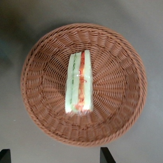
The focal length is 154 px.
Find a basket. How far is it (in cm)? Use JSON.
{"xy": [120, 98], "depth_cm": 38.8}
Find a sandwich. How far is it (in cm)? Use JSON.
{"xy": [79, 83], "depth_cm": 30.5}
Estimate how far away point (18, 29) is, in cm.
38.4
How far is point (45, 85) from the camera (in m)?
0.404
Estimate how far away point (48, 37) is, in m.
0.331
